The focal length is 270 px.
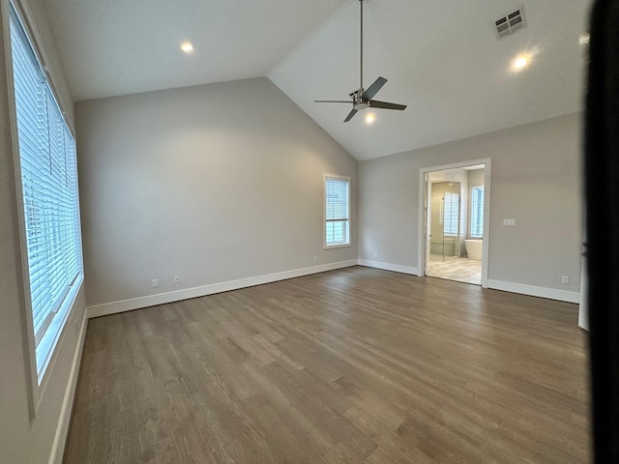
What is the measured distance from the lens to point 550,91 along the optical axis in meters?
3.48

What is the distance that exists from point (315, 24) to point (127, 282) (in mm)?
4235

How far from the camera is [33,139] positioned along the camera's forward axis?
63.4 inches

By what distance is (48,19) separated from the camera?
2145 millimetres

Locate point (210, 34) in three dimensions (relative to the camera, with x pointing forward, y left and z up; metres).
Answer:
(2.99, 1.08, 2.16)

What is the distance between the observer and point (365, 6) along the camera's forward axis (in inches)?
126

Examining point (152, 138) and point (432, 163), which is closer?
point (152, 138)

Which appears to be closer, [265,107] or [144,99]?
[144,99]

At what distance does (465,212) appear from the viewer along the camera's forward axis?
8.02m

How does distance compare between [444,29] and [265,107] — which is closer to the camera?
[444,29]

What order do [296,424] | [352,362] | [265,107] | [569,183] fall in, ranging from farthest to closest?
[265,107] → [569,183] → [352,362] → [296,424]

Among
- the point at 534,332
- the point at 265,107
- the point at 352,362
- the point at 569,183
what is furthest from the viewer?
the point at 265,107

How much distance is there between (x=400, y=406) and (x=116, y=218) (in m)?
3.93

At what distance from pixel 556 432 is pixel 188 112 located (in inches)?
202

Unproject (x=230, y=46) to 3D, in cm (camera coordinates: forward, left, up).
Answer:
(339, 97, 229)

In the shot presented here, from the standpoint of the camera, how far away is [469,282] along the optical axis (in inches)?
193

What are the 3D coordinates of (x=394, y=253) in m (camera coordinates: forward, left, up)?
(5.94, -1.83, -0.47)

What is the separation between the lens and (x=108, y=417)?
1.82 meters

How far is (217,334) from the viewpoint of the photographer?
9.77 feet

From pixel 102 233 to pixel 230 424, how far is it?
10.3 ft

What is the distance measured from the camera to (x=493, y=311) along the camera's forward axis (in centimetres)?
346

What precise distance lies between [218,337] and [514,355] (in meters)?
2.81

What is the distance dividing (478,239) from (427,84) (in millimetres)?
5463
